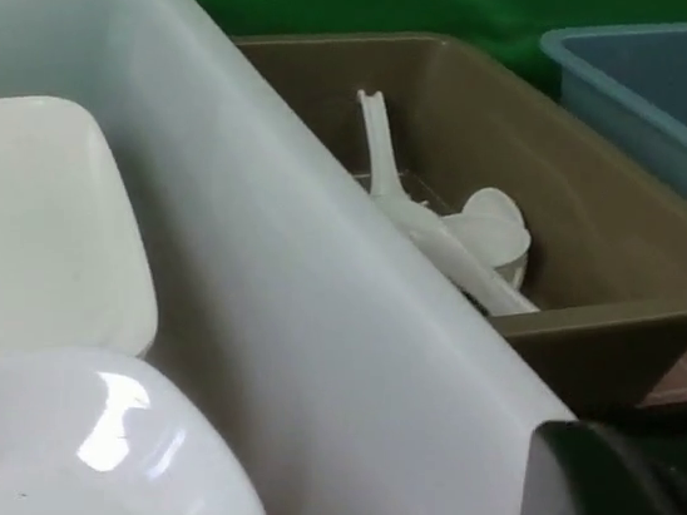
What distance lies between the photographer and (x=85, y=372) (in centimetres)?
37.6

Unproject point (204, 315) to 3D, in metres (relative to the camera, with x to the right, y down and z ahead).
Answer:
(-0.063, 0.027, 0.519)

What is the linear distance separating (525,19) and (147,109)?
1.046 ft

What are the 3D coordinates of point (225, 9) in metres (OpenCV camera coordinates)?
(-0.071, -0.150, 0.674)

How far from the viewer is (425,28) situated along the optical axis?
0.75 m

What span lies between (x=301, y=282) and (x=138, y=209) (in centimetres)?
17.4

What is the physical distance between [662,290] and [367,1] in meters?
0.26

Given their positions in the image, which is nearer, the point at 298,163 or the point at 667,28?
the point at 298,163

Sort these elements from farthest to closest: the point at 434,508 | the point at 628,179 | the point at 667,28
the point at 667,28 > the point at 628,179 > the point at 434,508

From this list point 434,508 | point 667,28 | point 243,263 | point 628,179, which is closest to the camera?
point 434,508

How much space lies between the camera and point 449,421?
36.4 centimetres

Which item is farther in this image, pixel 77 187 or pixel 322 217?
pixel 77 187

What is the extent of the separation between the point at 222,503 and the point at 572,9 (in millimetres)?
555

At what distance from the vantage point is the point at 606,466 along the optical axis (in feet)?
0.33

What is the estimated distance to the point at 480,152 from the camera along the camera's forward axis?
2.356ft

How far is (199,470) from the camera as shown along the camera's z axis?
35.2 cm

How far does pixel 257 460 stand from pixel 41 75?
0.26 metres

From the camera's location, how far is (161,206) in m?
0.56

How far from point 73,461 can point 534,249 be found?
36.9cm

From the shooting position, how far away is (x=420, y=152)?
761mm

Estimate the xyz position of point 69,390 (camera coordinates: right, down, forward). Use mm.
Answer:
(-92, 45, 375)

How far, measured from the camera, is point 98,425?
0.37 metres
